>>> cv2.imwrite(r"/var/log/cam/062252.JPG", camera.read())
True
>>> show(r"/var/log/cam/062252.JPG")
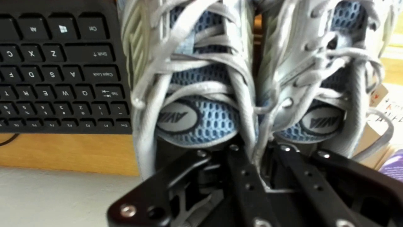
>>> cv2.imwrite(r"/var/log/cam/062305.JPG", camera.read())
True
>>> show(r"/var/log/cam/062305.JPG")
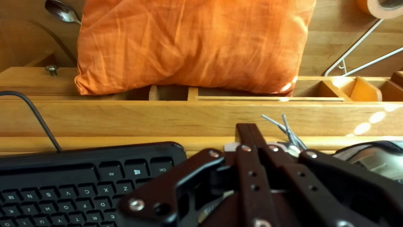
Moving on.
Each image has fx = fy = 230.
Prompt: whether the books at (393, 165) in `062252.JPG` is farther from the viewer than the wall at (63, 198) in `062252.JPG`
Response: No

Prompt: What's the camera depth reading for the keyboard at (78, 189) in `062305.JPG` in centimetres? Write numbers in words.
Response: Twenty-two centimetres

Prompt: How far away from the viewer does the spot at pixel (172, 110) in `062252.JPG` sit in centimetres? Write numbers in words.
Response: Thirteen centimetres

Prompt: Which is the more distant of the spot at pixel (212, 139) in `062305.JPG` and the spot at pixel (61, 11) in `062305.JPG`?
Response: The spot at pixel (61, 11) in `062305.JPG`

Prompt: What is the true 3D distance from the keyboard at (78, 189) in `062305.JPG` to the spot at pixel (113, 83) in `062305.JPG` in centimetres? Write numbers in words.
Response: Nineteen centimetres

